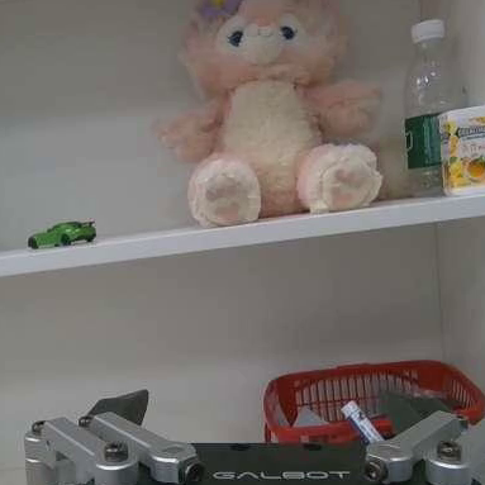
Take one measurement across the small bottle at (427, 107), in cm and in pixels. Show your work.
Actual span: about 5.5 cm
Opposite edges: (405, 107), (461, 107)
Span in pixels = 461 - 405 = 56 px
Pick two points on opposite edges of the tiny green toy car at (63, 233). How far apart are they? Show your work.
Actual span: about 7.3 cm
Opposite edges: (31, 237), (95, 230)
Span in pixels = sqrt((95 - 31)^2 + (237 - 230)^2) = 64 px
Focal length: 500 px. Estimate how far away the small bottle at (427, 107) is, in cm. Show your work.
Distance = focal length * actual span / span in pixels = 500 * 5.5 / 56 = 49.1 cm
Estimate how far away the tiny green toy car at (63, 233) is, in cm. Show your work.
Distance = focal length * actual span / span in pixels = 500 * 7.3 / 64 = 57.0 cm
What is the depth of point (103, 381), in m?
0.743
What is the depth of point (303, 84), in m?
0.555
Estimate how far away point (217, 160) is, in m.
0.464
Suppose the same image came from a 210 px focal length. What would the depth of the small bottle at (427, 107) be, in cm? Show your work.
Distance = focal length * actual span / span in pixels = 210 * 5.5 / 56 = 20.6 cm
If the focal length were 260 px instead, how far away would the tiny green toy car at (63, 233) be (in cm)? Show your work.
Distance = focal length * actual span / span in pixels = 260 * 7.3 / 64 = 29.7 cm
